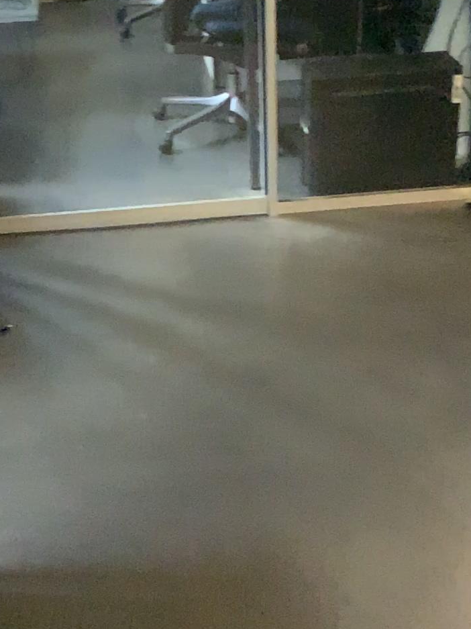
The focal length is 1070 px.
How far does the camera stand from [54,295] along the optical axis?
120 inches

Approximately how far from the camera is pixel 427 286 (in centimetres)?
301

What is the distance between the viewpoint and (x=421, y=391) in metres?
2.56

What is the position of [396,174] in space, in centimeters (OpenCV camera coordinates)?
(53, -46, 352)

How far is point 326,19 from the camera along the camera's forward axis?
4.13 metres

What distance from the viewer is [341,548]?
6.90ft

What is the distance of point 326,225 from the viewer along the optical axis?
339 centimetres

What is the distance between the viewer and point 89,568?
207 centimetres

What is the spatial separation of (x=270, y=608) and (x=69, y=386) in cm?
88

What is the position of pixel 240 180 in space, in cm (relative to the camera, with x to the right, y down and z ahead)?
(2, -47, 371)

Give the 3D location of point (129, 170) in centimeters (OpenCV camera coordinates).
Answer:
(-38, -53, 387)

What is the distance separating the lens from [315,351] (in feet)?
8.97

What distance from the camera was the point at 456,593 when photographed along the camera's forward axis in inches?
78.3
